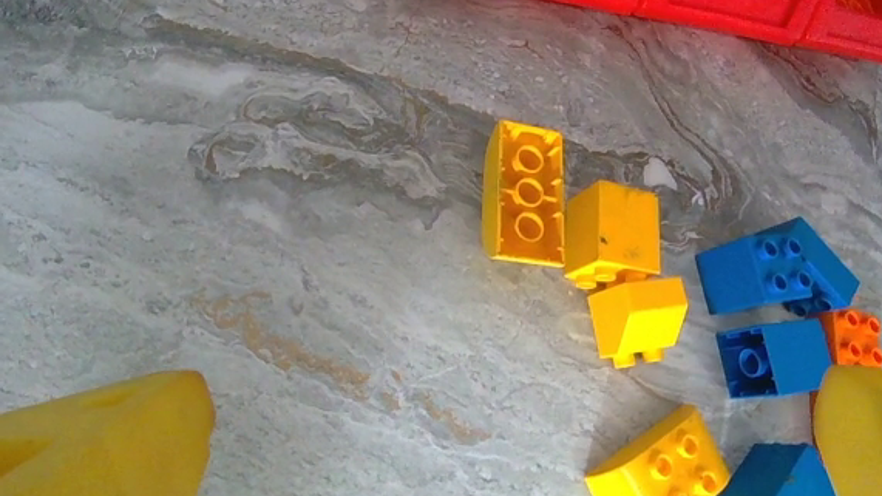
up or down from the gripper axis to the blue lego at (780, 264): Down.
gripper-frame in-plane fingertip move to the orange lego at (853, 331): 7 inches to the right, 5 inches down.
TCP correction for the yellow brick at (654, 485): 2 inches to the right, 6 inches down.
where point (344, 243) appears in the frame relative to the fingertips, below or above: Above.
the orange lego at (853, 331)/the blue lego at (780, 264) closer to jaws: The blue lego.
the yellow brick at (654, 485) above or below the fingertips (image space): Below.
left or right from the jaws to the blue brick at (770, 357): Right.
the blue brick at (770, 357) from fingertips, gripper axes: 5 inches to the right, 5 inches down, 6 inches forward.
